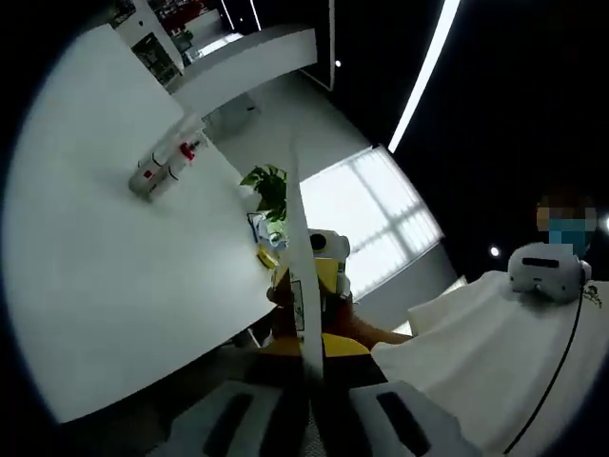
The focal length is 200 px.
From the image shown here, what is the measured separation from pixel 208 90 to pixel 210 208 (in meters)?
2.45

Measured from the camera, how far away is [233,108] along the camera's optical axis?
279.3cm

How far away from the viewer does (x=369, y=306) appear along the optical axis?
2480mm

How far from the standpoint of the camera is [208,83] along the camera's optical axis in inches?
67.75

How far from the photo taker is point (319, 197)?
8.851ft

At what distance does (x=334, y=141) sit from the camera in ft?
9.04

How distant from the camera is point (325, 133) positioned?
2769 millimetres

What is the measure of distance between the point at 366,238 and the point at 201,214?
2321 millimetres

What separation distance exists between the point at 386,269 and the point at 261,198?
2.01 m

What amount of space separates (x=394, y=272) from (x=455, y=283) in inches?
42.59

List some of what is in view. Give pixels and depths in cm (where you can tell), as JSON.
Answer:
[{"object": "white table", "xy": [105, 276]}, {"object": "green plant", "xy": [269, 188], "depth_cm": 113.1}, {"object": "thin pale panel", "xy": [299, 257], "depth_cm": 9.9}]

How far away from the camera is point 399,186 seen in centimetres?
268.2

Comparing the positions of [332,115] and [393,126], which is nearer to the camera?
[393,126]

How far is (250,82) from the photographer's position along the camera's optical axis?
2.08 metres

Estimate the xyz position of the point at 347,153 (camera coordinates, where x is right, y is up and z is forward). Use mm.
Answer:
(502, 1281, 2736)

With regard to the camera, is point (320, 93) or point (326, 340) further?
point (320, 93)

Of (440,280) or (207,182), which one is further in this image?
(440,280)

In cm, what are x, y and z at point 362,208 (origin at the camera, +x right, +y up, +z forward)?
(65.8, 44.6, 265.7)
